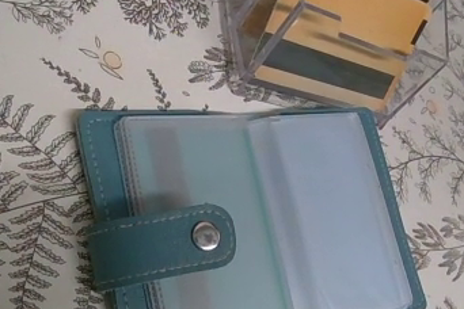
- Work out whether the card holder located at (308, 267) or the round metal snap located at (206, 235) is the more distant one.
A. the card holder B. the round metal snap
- A
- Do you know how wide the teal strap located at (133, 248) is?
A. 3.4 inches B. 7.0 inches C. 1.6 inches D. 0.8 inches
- D
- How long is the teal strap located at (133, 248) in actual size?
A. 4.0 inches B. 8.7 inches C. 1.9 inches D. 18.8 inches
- C
